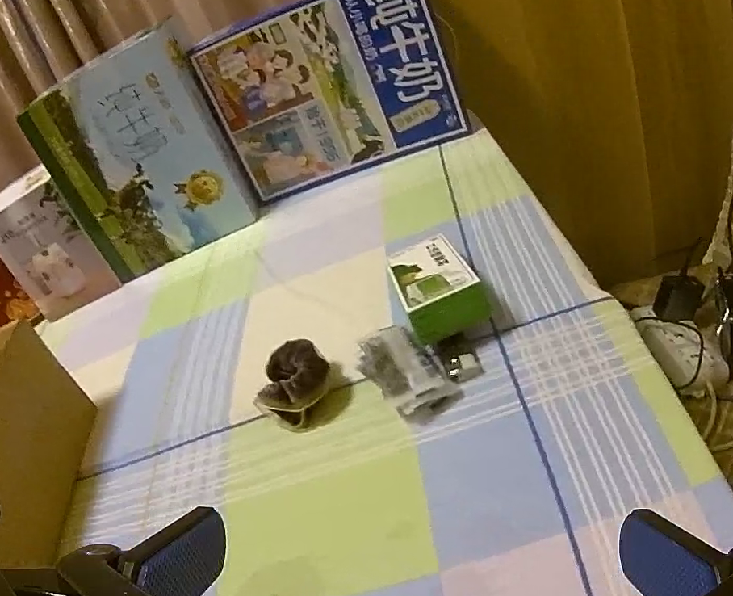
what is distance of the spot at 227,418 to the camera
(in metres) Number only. 0.483
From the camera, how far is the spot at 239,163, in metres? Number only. 0.735
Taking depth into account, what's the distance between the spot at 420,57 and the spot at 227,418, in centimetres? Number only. 45.3
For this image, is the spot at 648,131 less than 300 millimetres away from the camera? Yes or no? No.
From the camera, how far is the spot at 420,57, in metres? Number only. 0.662
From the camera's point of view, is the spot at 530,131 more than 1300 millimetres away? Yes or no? No.
